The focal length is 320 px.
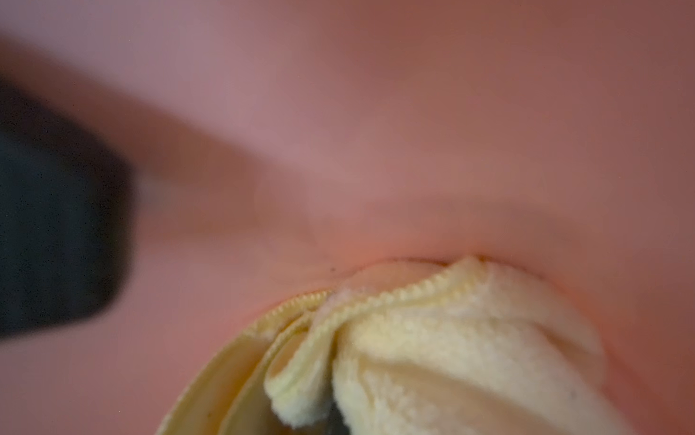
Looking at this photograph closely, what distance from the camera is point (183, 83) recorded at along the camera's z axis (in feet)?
0.16

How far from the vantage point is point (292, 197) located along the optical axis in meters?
0.06

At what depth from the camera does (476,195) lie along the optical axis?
0.06 m

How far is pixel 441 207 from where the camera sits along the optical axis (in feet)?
0.20

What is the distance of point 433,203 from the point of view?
6.0 centimetres

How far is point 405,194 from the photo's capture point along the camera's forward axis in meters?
0.06

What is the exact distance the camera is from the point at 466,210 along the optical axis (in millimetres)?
59

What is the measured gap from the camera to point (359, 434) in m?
0.06

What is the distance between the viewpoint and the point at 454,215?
60 mm
